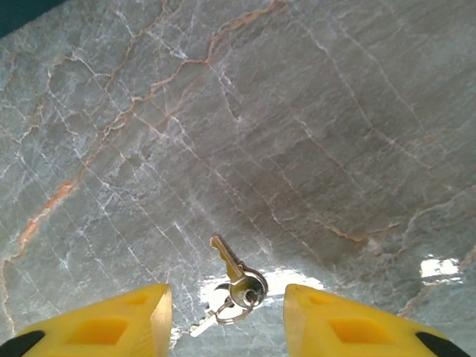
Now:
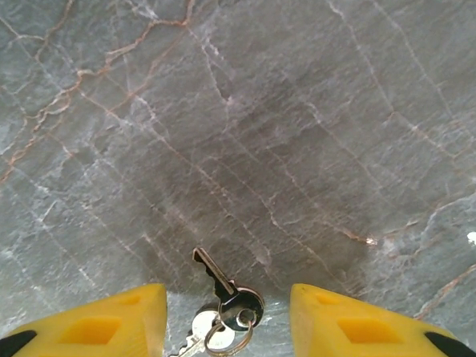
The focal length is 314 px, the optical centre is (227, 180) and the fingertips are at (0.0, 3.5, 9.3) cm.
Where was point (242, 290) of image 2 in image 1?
[247, 275]
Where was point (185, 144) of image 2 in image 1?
[206, 153]
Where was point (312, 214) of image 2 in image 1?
[305, 213]
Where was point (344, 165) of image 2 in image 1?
[331, 172]
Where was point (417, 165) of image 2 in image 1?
[396, 174]
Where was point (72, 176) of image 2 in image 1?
[125, 176]
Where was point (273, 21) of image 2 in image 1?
[272, 57]
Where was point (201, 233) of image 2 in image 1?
[217, 224]
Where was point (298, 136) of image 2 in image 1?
[293, 148]
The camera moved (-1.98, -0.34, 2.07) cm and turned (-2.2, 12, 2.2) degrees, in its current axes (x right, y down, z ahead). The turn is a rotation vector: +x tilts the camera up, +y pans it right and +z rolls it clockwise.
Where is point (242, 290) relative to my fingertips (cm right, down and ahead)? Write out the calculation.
Match in image 1: (247, 275)
Lens distortion: small
With the camera's turn undone = (247, 275) rotated by (2.2, -12, -2.2) degrees = (184, 263)
Parallax in x = 184 - 242 = -58 px
Pixels from centre = 184 - 227 = -43 px
Depth = (focal length × move right - pixels from centre × move ahead) / parallax = (314 × (-1.98) - (-43) × 2.07) / (-58) = (-621.72 - (-89.01)) / (-58) = -532.71 / (-58) = 9.2 cm
Right of the camera = (x - centre x) × depth / focal length = (242 - 227) × 9.2 / 314 = 0.4 cm
Down from the camera = (y - centre y) × depth / focal length = (290 - 180) × 9.2 / 314 = 3.2 cm
Offset = (right, down, depth) - fingertips = (0.4, 3.2, 9.2) - (0.0, 3.5, 9.3) = (0.4, -0.3, -0.1) cm
Would the fingertips close on that exact spot? yes
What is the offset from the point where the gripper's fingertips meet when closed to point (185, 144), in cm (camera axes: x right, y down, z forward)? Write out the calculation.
Match in image 1: (206, 153)
Lens distortion: small
With the camera's turn undone = (206, 153) rotated by (2.2, -12, -2.2) degrees = (136, 142)
Parallax in x = 136 - 185 = -49 px
Pixels from centre = 136 - 227 = -91 px
Depth = (focal length × move right - pixels from centre × move ahead) / parallax = (314 × (-1.98) - (-91) × 2.07) / (-49) = (-621.72 - (-188.37)) / (-49) = -433.35 / (-49) = 8.8 cm
Right of the camera = (x - centre x) × depth / focal length = (185 - 227) × 8.8 / 314 = -1.2 cm
Down from the camera = (y - centre y) × depth / focal length = (144 - 180) × 8.8 / 314 = -1.0 cm
Offset = (right, down, depth) - fingertips = (-1.2, -1.0, 8.8) - (0.0, 3.5, 9.3) = (-1.2, -4.5, -0.5) cm
Would the fingertips close on that exact spot? no
